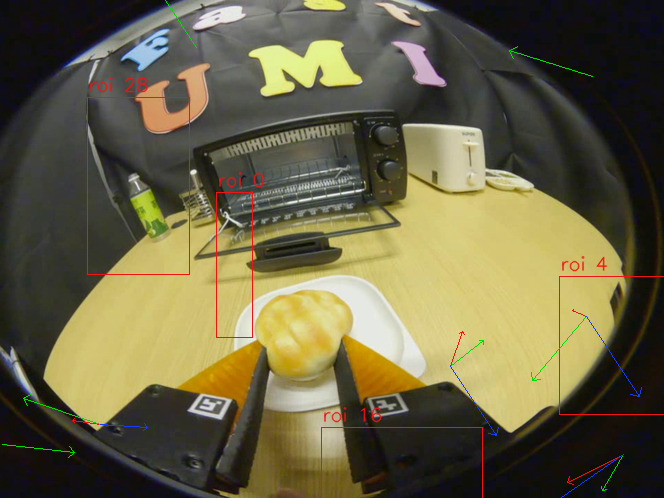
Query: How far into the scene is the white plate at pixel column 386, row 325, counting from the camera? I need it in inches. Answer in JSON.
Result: {"value_in": 6.8}
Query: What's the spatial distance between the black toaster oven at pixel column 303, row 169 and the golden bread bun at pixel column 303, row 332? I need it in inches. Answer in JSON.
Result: {"value_in": 19.2}
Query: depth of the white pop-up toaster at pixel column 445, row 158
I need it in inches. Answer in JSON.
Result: {"value_in": 14.0}
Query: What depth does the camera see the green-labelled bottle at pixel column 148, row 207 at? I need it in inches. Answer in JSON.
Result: {"value_in": 15.8}
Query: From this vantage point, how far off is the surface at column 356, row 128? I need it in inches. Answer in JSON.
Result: {"value_in": 11.6}
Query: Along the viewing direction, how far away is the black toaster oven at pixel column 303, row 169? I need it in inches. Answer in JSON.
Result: {"value_in": 20.5}
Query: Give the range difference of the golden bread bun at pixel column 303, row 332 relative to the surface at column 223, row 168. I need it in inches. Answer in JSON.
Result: {"value_in": -8.6}
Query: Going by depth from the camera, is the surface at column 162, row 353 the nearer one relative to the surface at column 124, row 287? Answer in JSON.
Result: {"value": true}
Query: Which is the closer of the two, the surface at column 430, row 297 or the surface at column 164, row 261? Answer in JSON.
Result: {"value": "surface at column 430, row 297"}
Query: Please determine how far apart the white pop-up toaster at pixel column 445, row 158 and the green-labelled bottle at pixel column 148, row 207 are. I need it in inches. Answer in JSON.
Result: {"value_in": 25.8}
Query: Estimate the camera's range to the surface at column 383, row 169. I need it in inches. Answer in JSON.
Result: {"value_in": 12.6}
